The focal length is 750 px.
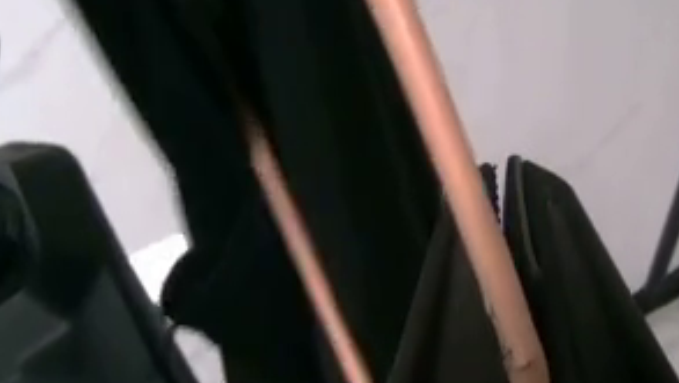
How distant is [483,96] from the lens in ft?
4.723

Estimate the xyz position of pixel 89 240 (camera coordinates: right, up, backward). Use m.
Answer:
(-0.134, -0.027, -0.430)

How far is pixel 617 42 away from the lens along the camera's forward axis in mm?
1457

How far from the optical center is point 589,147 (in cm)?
133.8

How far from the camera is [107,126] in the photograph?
1513 mm

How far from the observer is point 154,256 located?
1.335 m

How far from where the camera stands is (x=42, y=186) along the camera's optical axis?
0.451 m

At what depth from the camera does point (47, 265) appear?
1.391 feet

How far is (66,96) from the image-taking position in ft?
5.153

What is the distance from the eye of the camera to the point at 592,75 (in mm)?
1425

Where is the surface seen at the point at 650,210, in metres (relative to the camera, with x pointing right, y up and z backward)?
(0.542, -0.032, -1.248)

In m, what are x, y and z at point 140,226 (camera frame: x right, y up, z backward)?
(-0.344, -0.062, -1.374)
